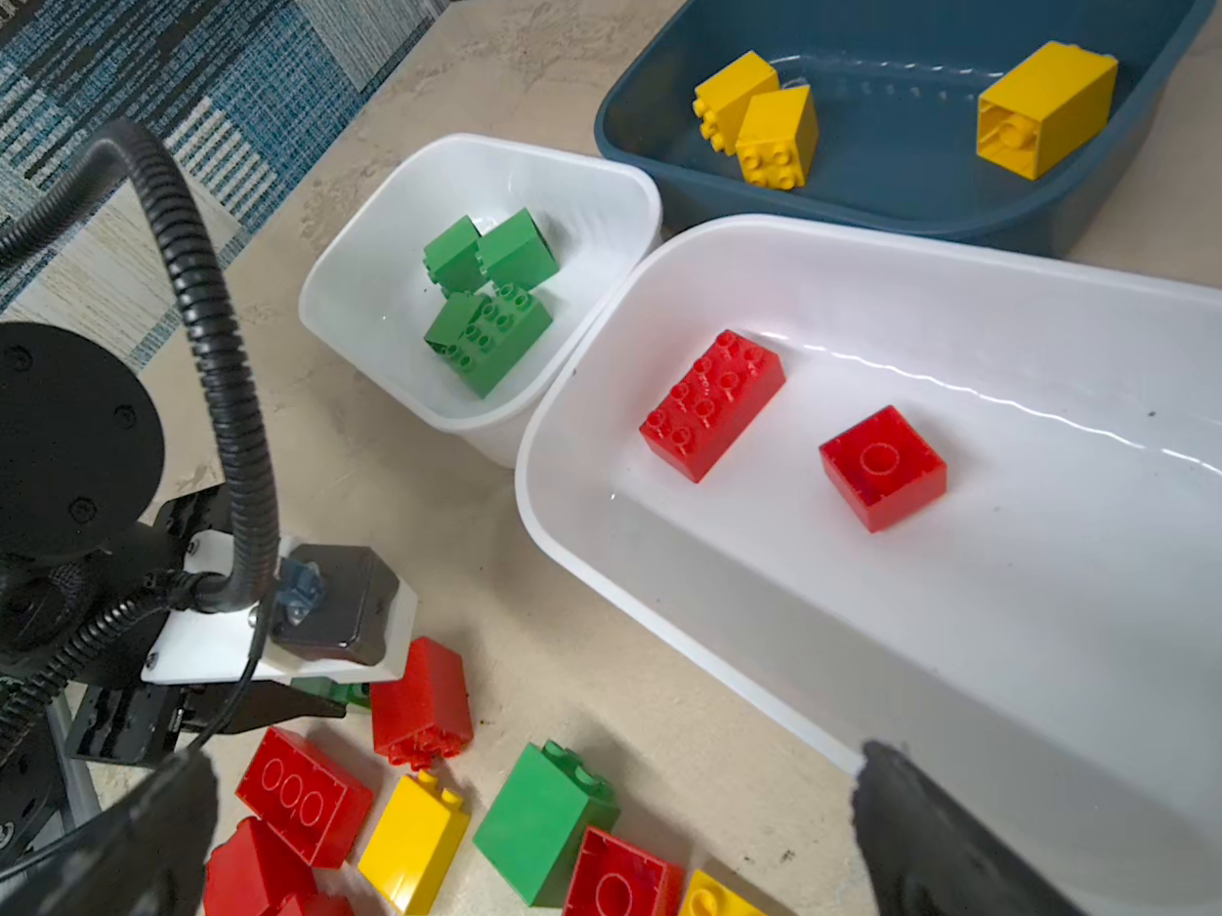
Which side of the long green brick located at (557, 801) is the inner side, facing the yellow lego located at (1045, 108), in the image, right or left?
Right
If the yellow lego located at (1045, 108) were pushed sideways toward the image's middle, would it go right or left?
Left
